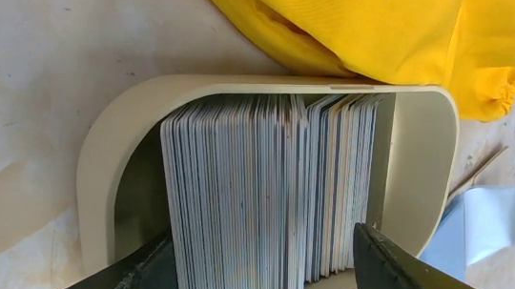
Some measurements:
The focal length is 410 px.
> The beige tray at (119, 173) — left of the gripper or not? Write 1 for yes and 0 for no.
1
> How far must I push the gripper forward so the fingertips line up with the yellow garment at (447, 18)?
0.067 m
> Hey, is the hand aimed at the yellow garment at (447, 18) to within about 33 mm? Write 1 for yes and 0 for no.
0
